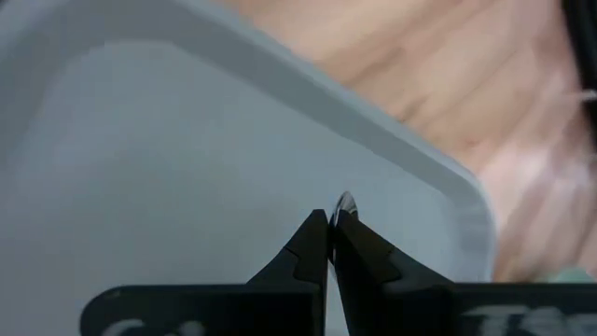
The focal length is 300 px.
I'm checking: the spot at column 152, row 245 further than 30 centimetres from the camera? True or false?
False
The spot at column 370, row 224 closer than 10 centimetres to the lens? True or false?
False
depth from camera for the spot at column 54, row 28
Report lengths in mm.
121 millimetres
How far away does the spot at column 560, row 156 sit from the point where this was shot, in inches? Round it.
16 inches
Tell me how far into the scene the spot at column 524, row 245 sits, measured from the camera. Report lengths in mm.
346 millimetres
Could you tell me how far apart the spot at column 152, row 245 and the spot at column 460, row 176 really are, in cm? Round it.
23 centimetres
